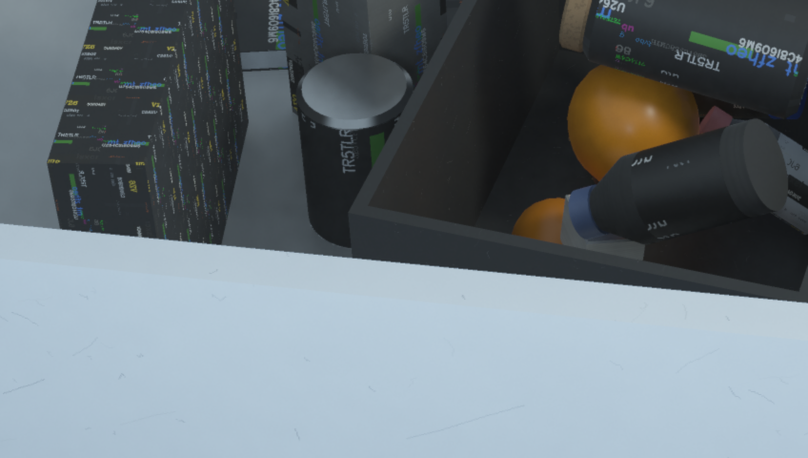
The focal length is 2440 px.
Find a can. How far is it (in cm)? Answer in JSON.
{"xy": [345, 133], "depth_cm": 150.8}
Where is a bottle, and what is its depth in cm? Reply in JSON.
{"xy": [685, 186], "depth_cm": 136.9}
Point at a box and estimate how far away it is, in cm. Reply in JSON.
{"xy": [152, 122], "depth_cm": 137.6}
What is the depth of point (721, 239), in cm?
156.6
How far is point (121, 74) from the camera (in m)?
1.41
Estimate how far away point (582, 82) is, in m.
1.51
